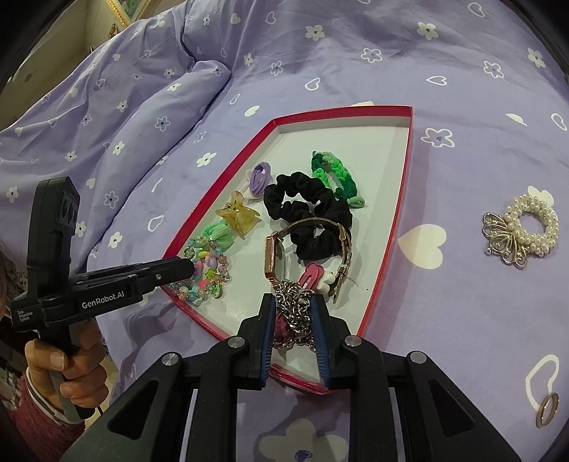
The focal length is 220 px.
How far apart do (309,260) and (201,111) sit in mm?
620

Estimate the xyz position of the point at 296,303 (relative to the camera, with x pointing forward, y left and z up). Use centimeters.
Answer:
(12.9, -0.4, -3.6)

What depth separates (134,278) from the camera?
0.402 feet

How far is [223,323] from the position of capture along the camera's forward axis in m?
0.163

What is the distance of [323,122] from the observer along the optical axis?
0.270 meters

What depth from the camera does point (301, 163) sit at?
0.246 meters

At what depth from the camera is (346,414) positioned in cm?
8.9

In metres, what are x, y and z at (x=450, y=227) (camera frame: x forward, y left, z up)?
(0.129, -0.118, 0.012)

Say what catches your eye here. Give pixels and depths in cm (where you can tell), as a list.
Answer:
- silver butterfly (522, 231)
- red-rimmed tray (397, 199)
- silver chain (294, 313)
- gold ring (547, 409)
- colourful bead bracelet (206, 270)
- gold watch (274, 256): 15.3 cm

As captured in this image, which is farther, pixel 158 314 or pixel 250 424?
pixel 158 314

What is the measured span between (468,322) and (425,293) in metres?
0.036

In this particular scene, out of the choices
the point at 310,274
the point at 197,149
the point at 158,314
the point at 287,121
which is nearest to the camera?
the point at 310,274

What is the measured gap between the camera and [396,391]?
0.202 feet

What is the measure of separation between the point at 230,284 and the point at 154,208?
0.893 ft

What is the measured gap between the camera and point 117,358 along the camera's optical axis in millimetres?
178

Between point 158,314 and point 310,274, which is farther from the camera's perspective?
point 158,314

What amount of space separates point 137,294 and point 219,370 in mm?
99

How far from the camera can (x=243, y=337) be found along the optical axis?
0.265 feet
